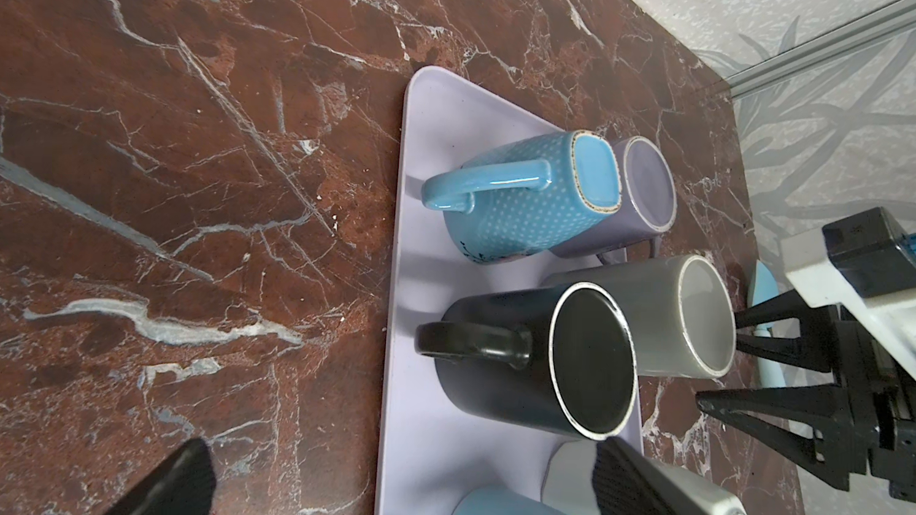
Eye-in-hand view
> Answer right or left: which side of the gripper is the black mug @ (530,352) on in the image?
right
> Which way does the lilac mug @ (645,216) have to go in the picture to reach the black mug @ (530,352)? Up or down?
down
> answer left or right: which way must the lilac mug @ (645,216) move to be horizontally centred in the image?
left
